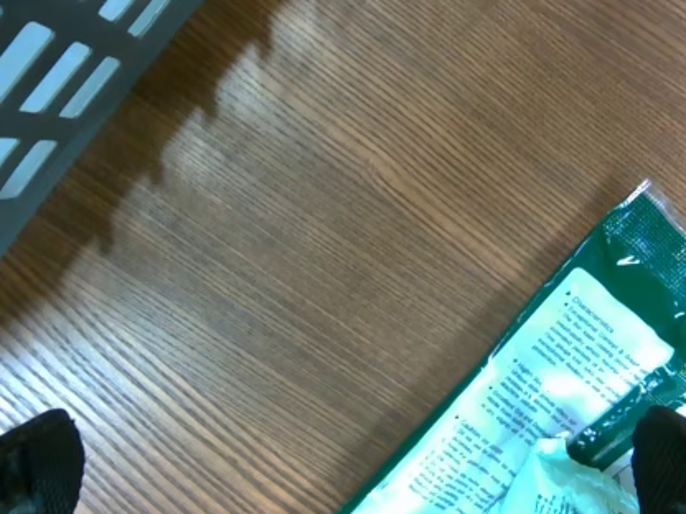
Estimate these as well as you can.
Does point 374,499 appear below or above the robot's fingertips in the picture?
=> below
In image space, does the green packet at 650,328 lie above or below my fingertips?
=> above
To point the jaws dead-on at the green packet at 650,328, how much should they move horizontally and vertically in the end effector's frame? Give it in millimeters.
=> right: 120 mm and down: 55 mm
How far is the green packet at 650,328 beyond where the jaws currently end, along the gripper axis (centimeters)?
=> 11 cm
